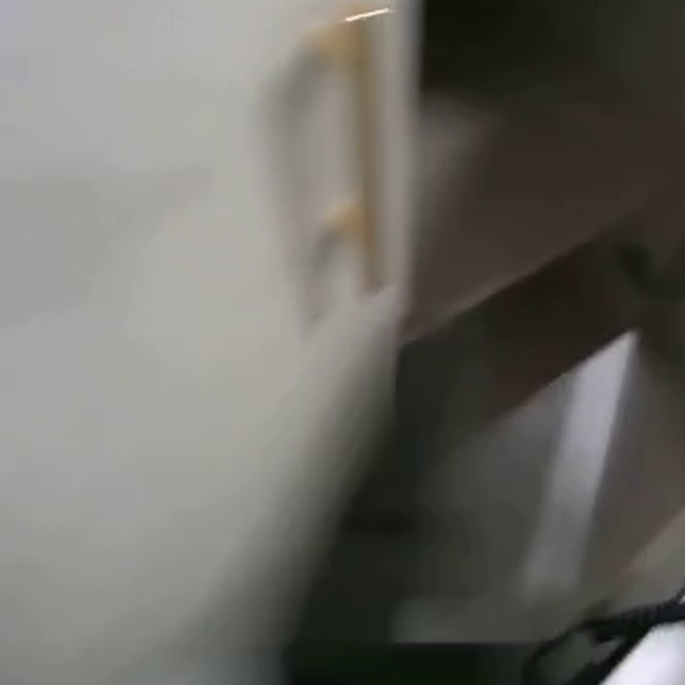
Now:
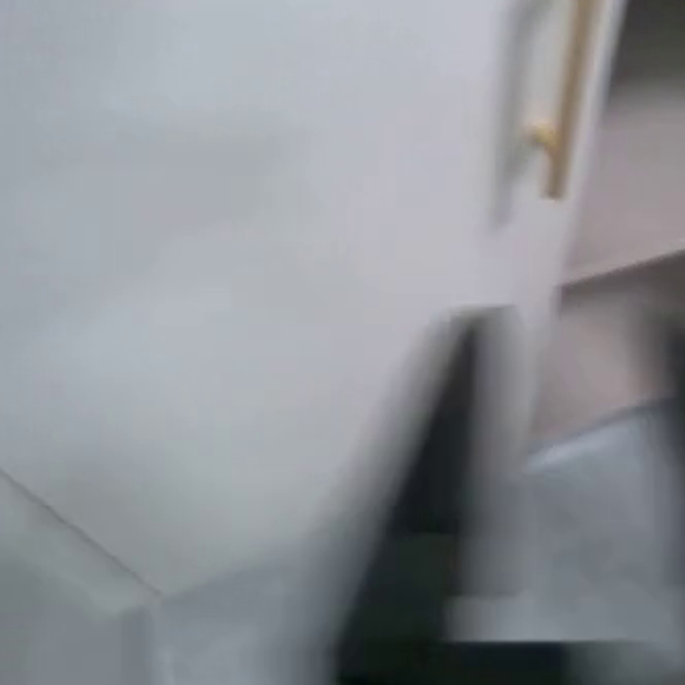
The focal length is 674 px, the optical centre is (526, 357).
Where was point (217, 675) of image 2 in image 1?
out of view
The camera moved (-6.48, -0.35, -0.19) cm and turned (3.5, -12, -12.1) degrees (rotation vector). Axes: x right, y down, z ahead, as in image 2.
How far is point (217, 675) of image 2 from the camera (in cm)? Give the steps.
In image 1: out of view, so can't triangulate
Depth by eye ≈ 57.2 cm
